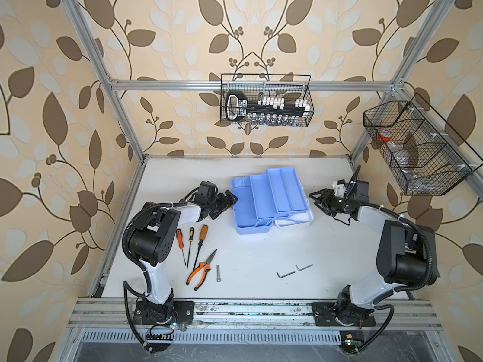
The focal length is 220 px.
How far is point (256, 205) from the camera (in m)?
0.92
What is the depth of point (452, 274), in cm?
70.8
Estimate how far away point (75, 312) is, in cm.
76.9
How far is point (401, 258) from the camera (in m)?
0.47
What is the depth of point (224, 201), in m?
0.89
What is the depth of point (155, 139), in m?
1.18
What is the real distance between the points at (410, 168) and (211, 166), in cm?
88.1
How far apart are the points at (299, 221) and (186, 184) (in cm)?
48.0
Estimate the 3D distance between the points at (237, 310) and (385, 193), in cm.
82.7
